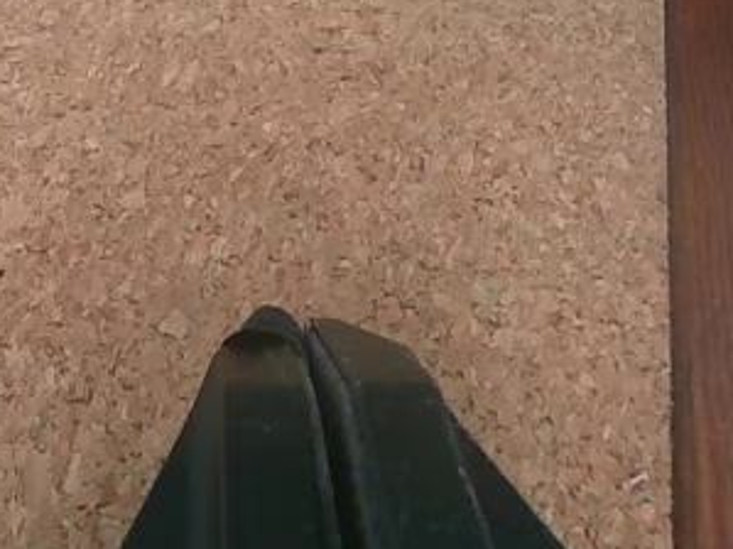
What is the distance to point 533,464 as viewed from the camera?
0.341ft

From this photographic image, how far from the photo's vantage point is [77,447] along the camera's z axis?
98 mm

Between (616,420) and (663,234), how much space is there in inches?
1.20

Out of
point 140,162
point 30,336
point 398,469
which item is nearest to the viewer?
point 398,469

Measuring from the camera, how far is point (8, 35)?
0.144 meters

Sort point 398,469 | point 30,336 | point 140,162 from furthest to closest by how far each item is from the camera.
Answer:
point 140,162 > point 30,336 > point 398,469

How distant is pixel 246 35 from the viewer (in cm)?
14.9

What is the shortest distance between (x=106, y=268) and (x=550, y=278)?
0.054 meters

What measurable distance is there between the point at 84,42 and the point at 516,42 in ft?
0.219

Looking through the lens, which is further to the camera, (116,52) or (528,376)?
(116,52)

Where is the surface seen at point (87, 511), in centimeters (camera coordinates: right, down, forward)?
(-2.8, 2.4, 9.4)

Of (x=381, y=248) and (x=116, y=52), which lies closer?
(x=381, y=248)

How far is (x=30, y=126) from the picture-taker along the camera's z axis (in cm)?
13.1

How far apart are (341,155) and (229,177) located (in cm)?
1.6

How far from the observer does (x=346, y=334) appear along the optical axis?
9.8 centimetres

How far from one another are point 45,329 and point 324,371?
0.038 metres

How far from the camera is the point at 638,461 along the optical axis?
0.105 metres

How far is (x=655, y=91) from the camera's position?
0.148 meters

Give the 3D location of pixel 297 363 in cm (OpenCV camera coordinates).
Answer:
(-0.6, 0.8, 9.0)

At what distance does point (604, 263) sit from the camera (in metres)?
0.124

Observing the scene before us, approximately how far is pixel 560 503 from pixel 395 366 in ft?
0.081

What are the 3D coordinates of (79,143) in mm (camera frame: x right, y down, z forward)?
(-39, -18, 129)

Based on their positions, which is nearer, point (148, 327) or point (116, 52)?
point (148, 327)
